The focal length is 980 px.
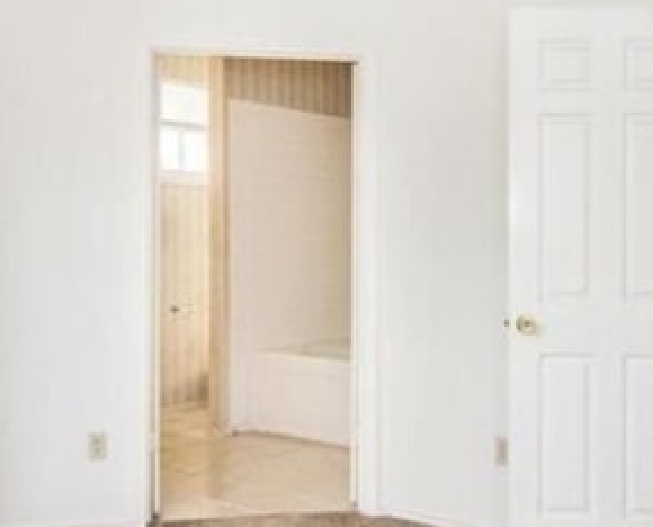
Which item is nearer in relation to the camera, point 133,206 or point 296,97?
point 133,206

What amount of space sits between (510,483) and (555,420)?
30 cm

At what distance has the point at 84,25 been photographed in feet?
13.4

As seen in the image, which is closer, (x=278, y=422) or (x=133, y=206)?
(x=133, y=206)

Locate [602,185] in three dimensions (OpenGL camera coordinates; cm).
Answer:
(97, 27, -337)

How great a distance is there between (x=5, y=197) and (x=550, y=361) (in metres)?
2.24

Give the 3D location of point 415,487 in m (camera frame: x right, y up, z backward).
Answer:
(0.38, -0.95, -4.16)

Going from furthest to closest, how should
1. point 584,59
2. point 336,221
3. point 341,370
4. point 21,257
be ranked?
1. point 336,221
2. point 341,370
3. point 21,257
4. point 584,59

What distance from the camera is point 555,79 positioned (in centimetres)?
338

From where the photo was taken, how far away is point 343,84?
21.9ft

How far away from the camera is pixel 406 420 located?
4164 mm

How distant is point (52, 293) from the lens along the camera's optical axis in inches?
161

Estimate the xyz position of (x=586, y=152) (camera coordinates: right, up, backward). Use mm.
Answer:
(914, 392, -3371)

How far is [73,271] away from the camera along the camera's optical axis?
409 cm

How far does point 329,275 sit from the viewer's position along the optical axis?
6623 millimetres

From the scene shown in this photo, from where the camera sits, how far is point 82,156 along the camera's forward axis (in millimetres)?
4078

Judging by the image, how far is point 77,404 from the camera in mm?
4111

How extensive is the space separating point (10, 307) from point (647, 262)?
2.50 metres

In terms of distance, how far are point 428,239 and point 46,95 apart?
1.67 m

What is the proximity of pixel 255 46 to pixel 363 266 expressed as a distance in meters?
1.05

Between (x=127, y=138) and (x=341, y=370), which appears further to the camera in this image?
(x=341, y=370)

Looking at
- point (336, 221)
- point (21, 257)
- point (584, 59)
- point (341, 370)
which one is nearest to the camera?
point (584, 59)

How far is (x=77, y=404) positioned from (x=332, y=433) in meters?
1.99
